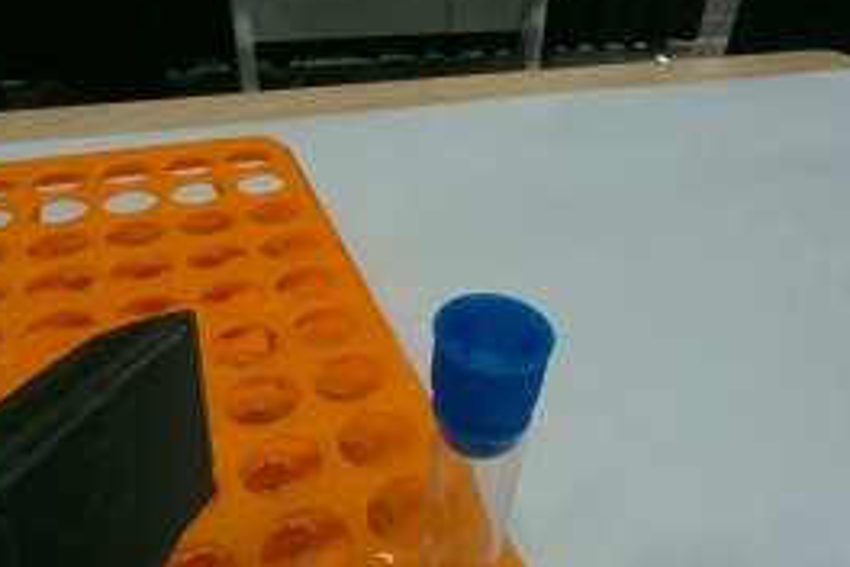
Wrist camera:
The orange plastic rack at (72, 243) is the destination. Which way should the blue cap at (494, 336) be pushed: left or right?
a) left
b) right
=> a
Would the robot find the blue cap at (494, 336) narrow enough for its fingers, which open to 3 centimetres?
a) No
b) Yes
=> b
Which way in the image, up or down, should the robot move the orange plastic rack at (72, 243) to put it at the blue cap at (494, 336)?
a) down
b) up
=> a
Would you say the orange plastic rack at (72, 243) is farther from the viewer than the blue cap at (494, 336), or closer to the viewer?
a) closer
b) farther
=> b
